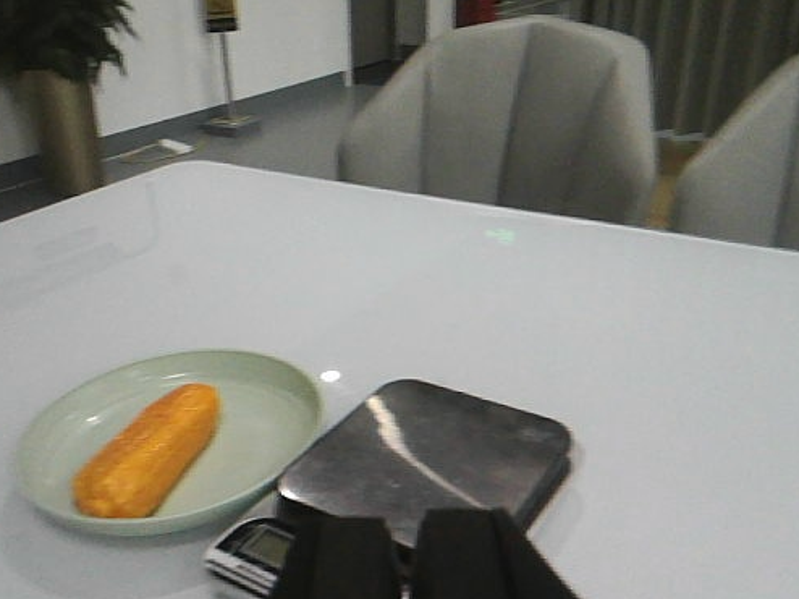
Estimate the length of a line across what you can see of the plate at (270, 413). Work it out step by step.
Physical size ≈ 19.2 cm
Edges: (18, 473), (320, 413)
Size in the image = √((320 - 18)² + (473 - 413)²) = 308 px
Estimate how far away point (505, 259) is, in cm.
82.5
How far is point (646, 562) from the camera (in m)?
0.441
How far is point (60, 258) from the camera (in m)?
0.878
